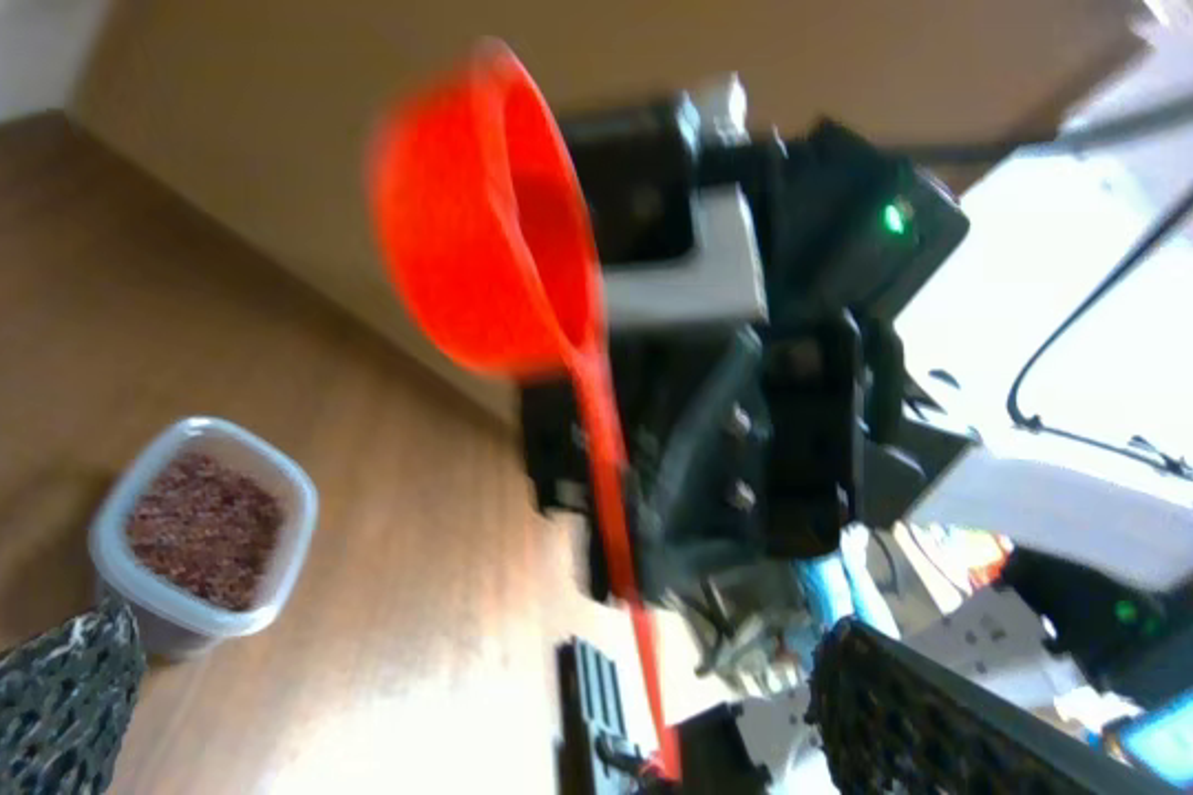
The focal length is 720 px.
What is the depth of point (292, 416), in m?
0.696
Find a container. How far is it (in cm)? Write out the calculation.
Location: (186, 626)
Endpoints: (115, 486), (286, 599)
Span in the image = sqrt((286 - 115)^2 + (599 - 486)^2) = 205 px
True span ≈ 12.2 cm
Depth = focal length * true span / span in the image = 720 * 12.2 / 205 = 42.8 cm
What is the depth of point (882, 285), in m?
0.266
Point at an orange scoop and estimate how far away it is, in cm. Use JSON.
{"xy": [476, 191], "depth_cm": 12.4}
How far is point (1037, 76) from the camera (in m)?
0.728
